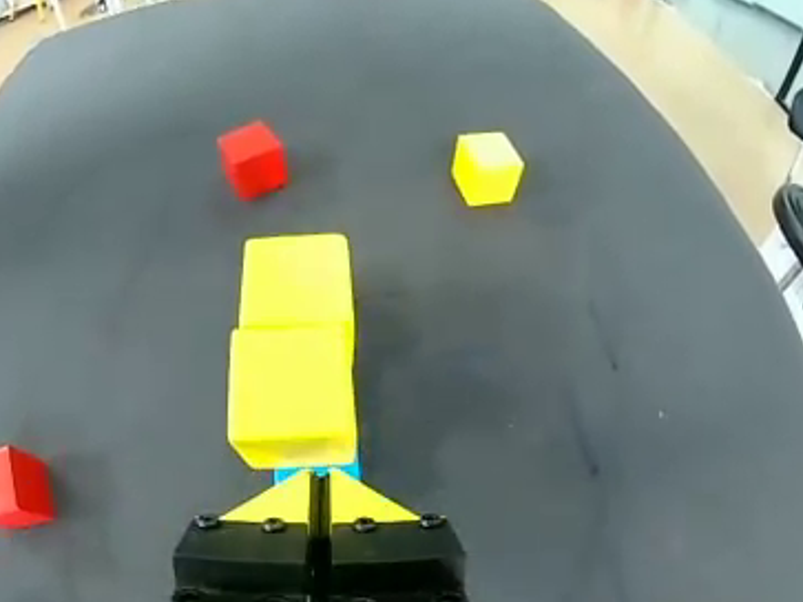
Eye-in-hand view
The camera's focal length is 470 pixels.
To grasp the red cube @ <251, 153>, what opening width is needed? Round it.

~0.04 metres

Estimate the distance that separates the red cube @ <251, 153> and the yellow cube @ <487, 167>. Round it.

~0.13 metres

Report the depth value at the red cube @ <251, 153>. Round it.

~0.25 metres

